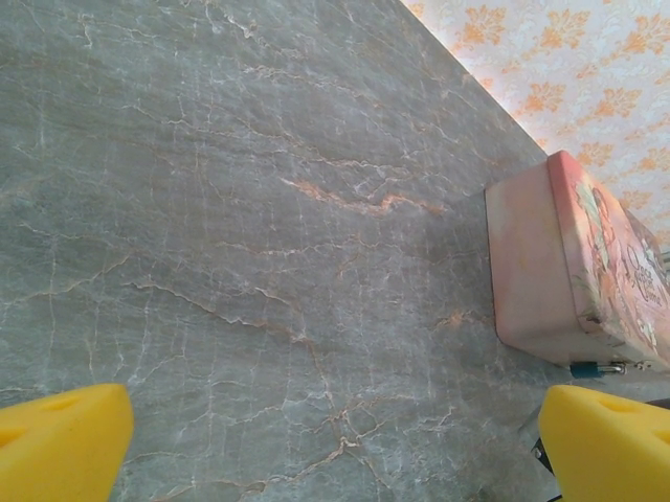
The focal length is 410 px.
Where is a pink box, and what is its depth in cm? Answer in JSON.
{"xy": [582, 290], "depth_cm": 32.5}
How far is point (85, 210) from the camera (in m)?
0.192
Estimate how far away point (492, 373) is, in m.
0.353
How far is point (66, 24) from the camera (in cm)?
21.3
